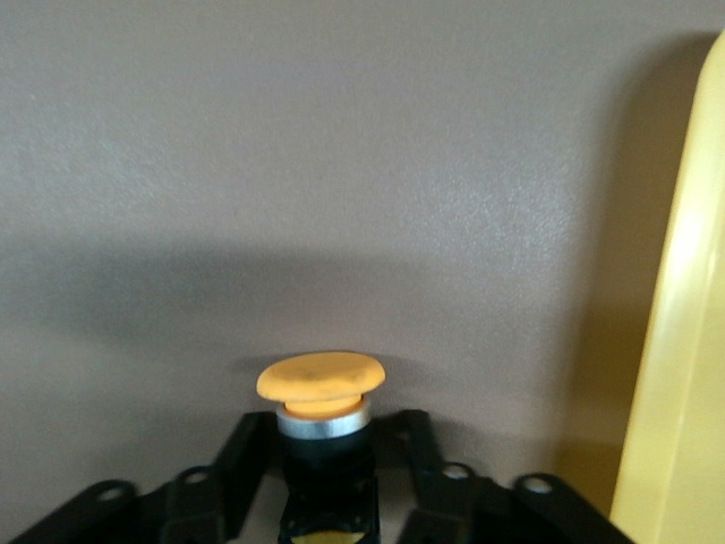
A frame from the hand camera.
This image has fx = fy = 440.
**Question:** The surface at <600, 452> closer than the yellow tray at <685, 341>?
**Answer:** No

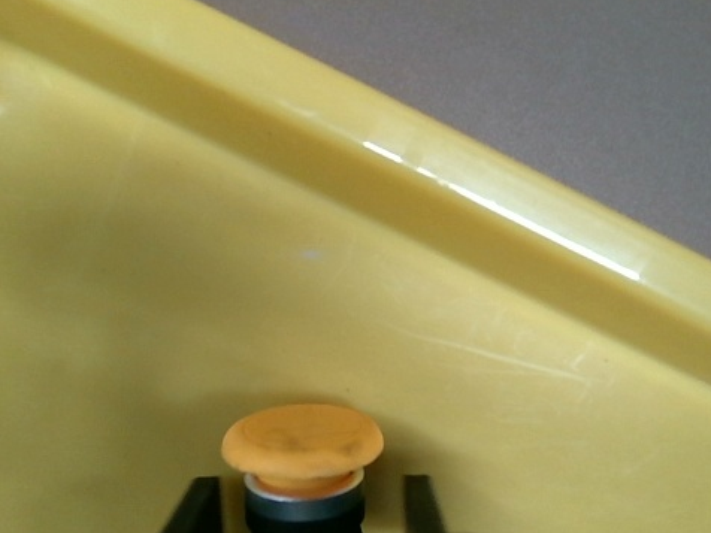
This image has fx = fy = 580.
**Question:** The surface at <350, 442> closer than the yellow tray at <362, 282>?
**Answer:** Yes

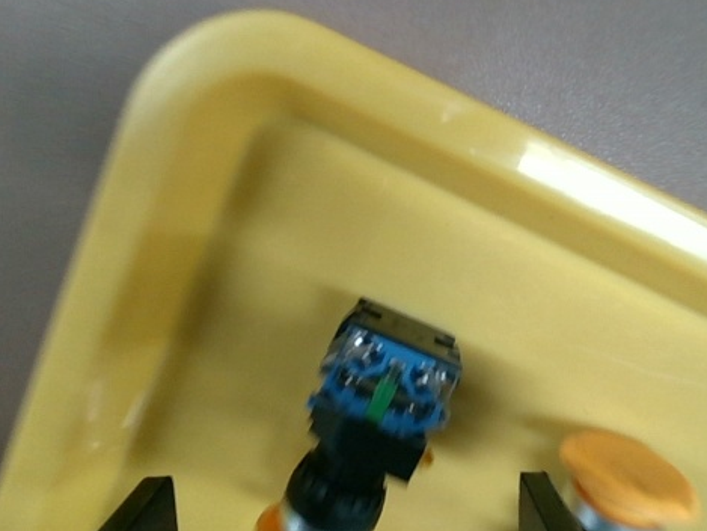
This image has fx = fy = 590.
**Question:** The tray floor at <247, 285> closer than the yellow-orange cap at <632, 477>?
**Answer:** No

